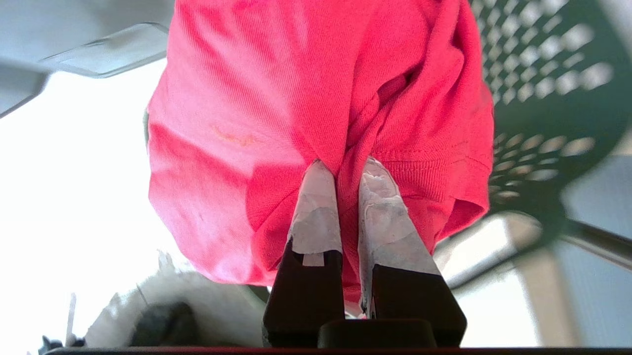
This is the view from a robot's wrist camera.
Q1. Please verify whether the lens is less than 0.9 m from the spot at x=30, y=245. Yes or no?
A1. yes

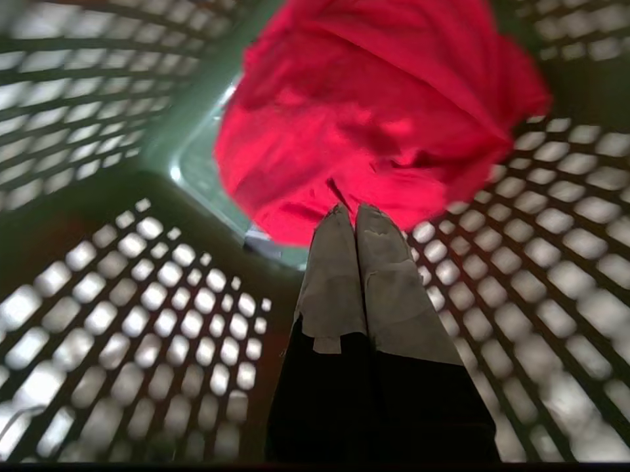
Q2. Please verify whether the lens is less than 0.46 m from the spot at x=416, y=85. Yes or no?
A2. yes

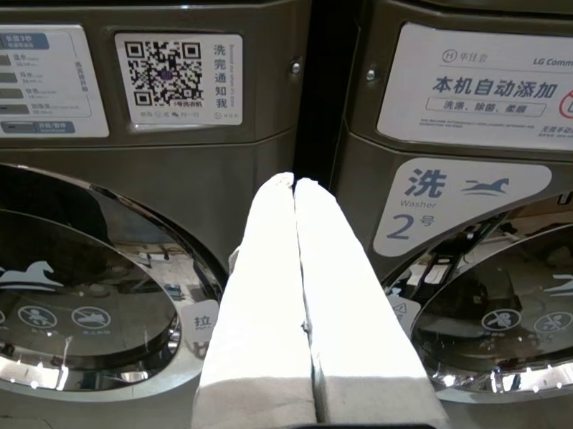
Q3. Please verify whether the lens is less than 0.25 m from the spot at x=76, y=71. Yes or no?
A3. no

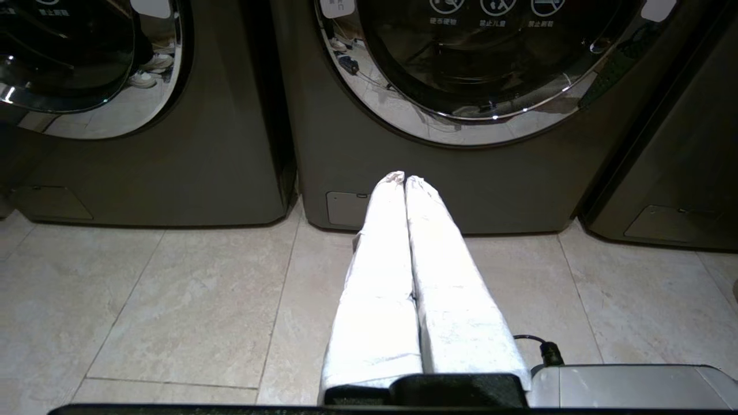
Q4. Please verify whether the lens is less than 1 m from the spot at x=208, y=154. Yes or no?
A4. yes

